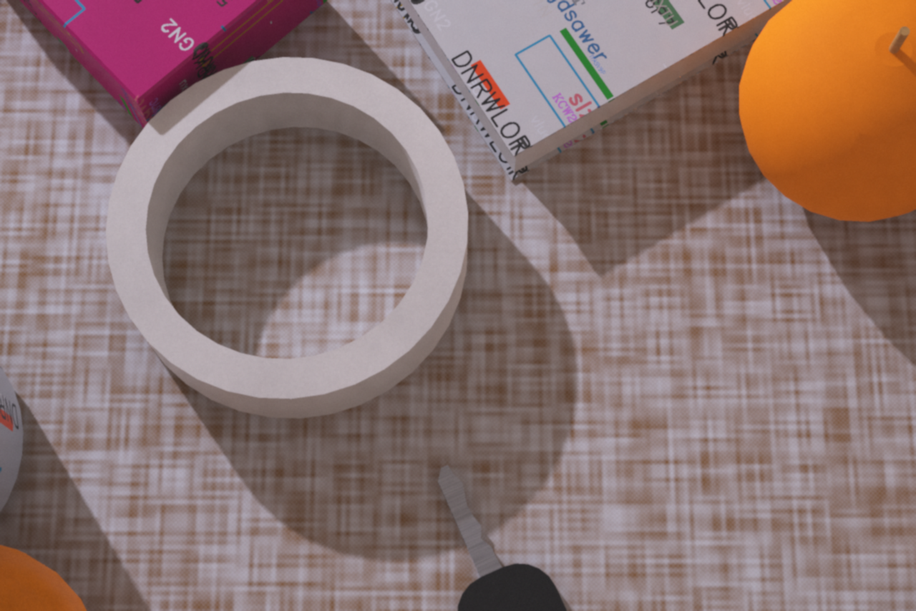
Input: Report the depth value at the surface at <223, 325>. Report lengths in centimetres. Tell me briefly.
Output: Looks like 43.0 cm.
Input: dist the surface at <56, 235> to the surface at <84, 1> in centimetres? Tell me briefly.
Output: About 6.6 cm.
Input: How far back from the lens is the surface at <446, 182> in centimetres? Answer in a sentence.
Output: That's 41.6 cm.
Input: Need depth of the surface at <446, 493> from the camera. Report lengths in centimetres. Tell me briefly.
Output: Estimated at 41.3 cm.
Input: Guess how far the surface at <250, 28> is from the lens. Report lengths in centimetres. Tell me briefly.
Output: 43.3 cm from the camera.
Input: How far is the surface at <56, 235> from where the picture was taken in centimetres? Tell me briefly.
Output: Around 43.7 cm.
